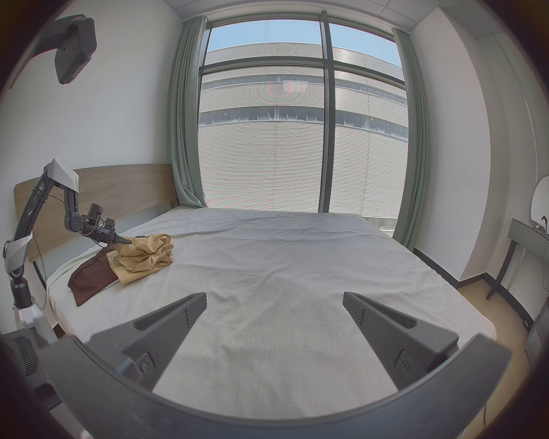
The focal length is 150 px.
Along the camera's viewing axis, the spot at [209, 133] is 136 centimetres out.
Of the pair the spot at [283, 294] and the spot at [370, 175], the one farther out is the spot at [370, 175].
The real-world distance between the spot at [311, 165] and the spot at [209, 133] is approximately 113 centimetres.
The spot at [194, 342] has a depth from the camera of 26 centimetres.
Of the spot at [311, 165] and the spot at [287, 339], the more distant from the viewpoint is the spot at [311, 165].
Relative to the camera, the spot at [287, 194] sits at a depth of 154 centimetres.
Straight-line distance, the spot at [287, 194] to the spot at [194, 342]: 144 centimetres.
